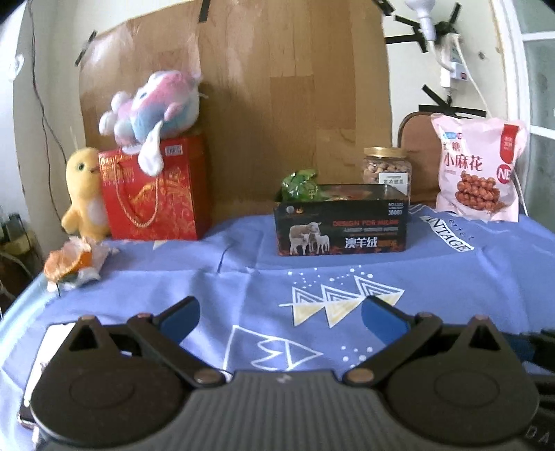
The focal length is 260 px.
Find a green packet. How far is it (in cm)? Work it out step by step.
Location: (299, 185)
Endpoints: (281, 187), (317, 184)
Apparent size = √((317 - 281)² + (187 - 184)²) = 36 px
Actual size ≈ 6.5 cm
Distance = focal length · actual size / apparent size = 260 · 6.5 / 36 = 46.9 cm
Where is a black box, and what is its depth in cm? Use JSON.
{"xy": [342, 228], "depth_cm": 36.7}
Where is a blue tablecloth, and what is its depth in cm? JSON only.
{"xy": [451, 295], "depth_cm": 26.1}
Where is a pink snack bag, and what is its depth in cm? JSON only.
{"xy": [480, 173], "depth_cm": 41.4}
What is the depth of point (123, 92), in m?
0.407
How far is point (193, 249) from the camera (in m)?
0.418
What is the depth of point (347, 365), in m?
0.203
